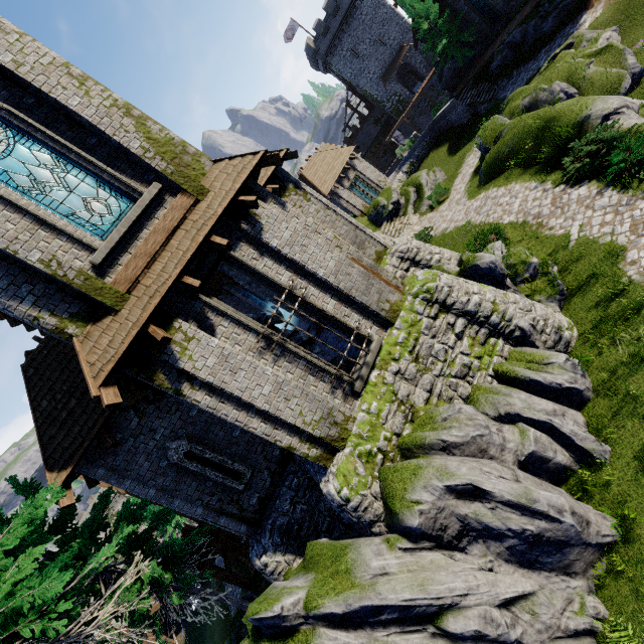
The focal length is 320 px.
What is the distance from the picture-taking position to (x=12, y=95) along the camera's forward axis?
725 cm

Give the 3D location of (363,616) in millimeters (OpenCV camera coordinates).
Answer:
(842, 5934, 6492)

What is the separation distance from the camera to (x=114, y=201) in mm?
7719

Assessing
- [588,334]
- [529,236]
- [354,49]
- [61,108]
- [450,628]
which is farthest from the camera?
[354,49]

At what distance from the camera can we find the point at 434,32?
104ft

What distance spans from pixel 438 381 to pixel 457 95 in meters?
34.9

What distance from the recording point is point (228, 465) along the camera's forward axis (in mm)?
10156

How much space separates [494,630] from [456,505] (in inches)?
87.8

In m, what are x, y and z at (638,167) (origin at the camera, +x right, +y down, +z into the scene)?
(10.95, -5.34, 11.14)

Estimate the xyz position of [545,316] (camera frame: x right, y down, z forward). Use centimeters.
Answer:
(691, -17, 994)

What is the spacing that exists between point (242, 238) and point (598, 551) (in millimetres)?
10789

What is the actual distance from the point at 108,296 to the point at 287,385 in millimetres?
4546

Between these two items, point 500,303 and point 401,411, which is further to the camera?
point 500,303

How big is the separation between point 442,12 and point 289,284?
3889 cm

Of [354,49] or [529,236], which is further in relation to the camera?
[354,49]

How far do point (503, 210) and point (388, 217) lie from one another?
12444mm

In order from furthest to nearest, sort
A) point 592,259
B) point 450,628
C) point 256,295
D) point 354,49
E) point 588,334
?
point 354,49
point 256,295
point 592,259
point 588,334
point 450,628

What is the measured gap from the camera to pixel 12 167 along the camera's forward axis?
23.3ft

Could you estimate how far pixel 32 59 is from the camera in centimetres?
768

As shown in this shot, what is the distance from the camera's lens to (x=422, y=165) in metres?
34.8

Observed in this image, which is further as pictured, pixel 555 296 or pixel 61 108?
pixel 555 296

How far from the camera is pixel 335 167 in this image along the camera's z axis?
31750 millimetres

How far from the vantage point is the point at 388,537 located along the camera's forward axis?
741cm
